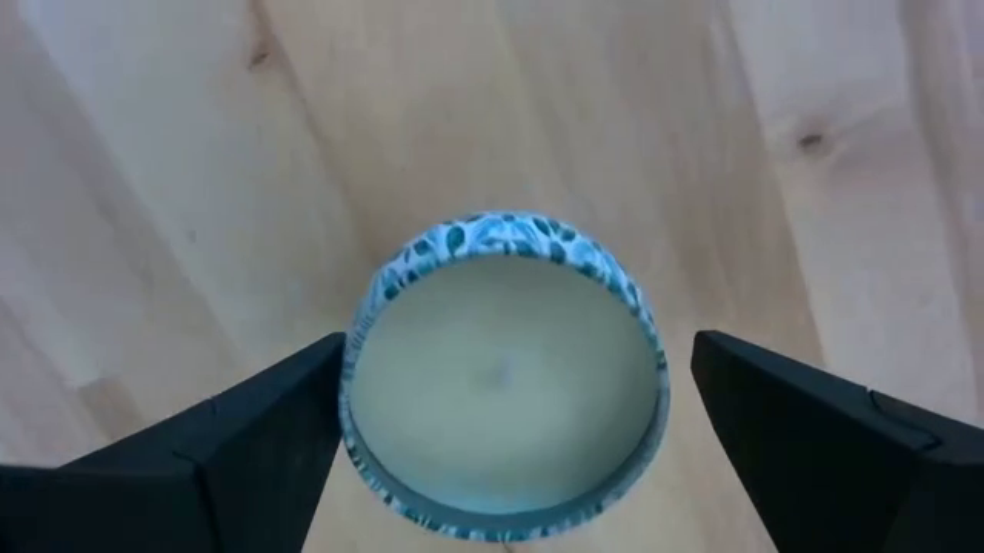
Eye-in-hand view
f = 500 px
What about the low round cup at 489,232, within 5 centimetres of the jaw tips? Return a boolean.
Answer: true
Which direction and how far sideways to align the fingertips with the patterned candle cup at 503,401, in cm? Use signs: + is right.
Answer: -0.8
